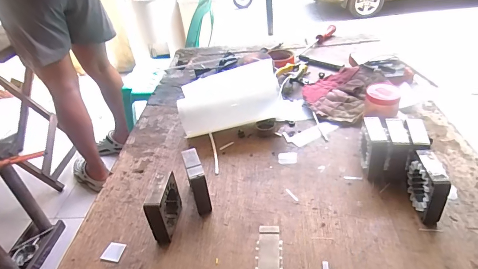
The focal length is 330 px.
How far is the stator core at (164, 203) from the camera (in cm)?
47.9
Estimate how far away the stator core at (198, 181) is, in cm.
51.5
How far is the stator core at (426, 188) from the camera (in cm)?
45.6
